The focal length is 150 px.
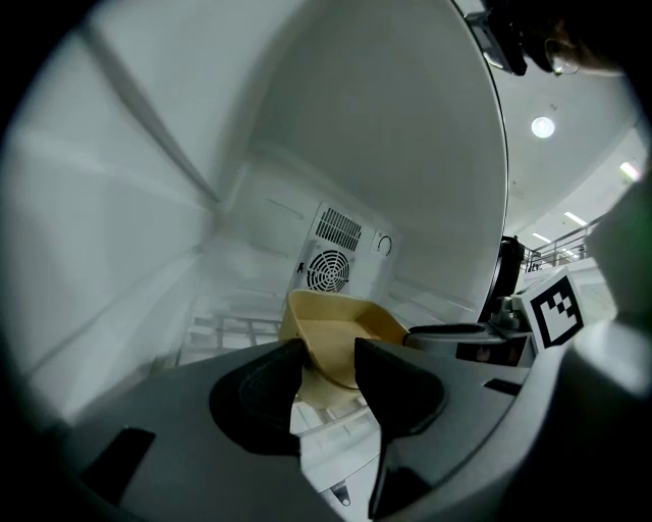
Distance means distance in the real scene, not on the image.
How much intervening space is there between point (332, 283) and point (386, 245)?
158 millimetres

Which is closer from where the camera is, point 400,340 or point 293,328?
point 293,328

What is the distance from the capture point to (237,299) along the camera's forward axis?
187 millimetres

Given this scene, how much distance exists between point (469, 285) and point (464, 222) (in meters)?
0.123

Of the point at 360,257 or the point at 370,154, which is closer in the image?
the point at 370,154

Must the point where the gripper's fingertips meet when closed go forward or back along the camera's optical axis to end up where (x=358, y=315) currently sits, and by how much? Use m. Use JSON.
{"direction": "forward", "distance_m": 0.081}

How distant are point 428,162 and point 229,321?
0.297 metres

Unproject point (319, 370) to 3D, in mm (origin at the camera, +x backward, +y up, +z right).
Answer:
(-93, -74, -6)

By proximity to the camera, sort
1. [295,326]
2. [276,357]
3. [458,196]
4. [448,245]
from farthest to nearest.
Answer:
[448,245] → [458,196] → [295,326] → [276,357]

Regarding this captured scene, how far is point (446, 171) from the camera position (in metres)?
0.111

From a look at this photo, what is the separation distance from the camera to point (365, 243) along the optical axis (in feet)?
0.947

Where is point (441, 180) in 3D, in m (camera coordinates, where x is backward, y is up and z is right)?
(-0.126, 0.085, 0.116)

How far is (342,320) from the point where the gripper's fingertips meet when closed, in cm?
7.2

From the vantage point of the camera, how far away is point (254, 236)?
0.595ft

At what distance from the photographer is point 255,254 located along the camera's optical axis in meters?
0.187

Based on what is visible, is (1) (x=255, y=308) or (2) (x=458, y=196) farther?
(1) (x=255, y=308)

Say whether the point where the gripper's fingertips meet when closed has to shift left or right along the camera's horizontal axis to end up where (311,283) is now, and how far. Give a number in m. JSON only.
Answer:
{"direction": "left", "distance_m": 0.035}

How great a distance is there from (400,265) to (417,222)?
11.7cm

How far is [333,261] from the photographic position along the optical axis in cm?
24.4

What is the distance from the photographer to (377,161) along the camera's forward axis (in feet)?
0.463

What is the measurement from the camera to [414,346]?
5.78 inches

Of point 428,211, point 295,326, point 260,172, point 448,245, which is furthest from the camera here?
point 448,245

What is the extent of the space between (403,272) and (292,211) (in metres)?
0.266

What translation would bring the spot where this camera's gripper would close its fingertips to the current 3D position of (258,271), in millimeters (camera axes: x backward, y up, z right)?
(-85, 42, -102)

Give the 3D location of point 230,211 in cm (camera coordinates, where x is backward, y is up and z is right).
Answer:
(-15.8, 6.1, -11.5)

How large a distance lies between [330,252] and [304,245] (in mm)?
44

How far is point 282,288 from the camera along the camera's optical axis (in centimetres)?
22.0
